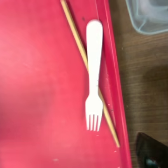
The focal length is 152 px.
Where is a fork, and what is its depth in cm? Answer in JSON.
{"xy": [93, 74], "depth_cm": 21.8}
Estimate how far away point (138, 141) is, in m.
0.091
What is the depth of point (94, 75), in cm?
21.8
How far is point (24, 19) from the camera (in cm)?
23.6
